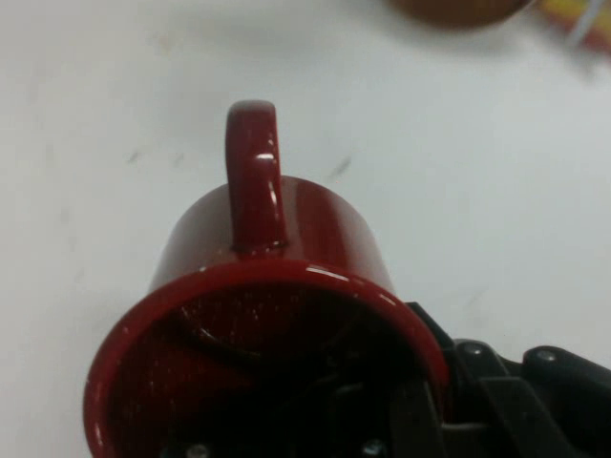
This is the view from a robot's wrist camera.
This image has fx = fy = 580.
Prompt: Distance between the surface at (337,26) and the surface at (367,218) please
Give it in cm.
Response: 15 cm

Prompt: the depth at the surface at (377,159), in cm?
Response: 44 cm

Prompt: Give the depth of the surface at (472,131) relative to the camera. Give it in cm.
Response: 44 cm

